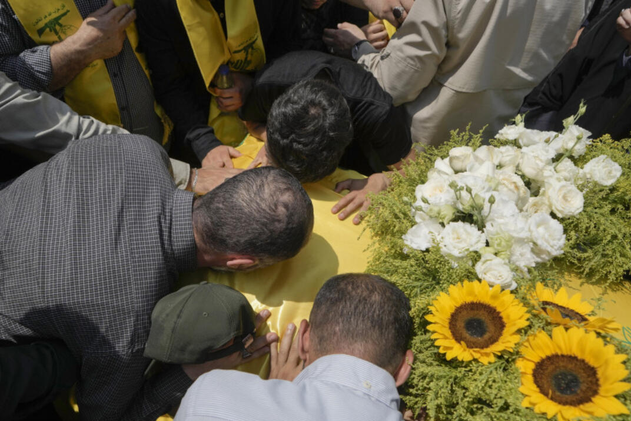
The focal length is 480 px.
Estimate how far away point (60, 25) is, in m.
1.22
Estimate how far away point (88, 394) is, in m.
0.92
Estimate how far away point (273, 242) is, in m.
0.98
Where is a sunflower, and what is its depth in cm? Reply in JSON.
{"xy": [571, 376], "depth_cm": 70.6}
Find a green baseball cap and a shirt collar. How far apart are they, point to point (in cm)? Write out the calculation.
Green baseball cap: pixel (200, 325), depth ≈ 90.0 cm
Shirt collar: pixel (353, 377), depth ≈ 78.1 cm
Gap in the image plane ≈ 29.5 cm
Depth gap = 90.0 − 78.1 = 11.9 cm
Distance = √(gap in the image plane² + depth gap²) = √(29.5² + 11.9²) = 31.8 cm
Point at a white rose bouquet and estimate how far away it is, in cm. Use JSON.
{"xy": [505, 199], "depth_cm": 85.0}
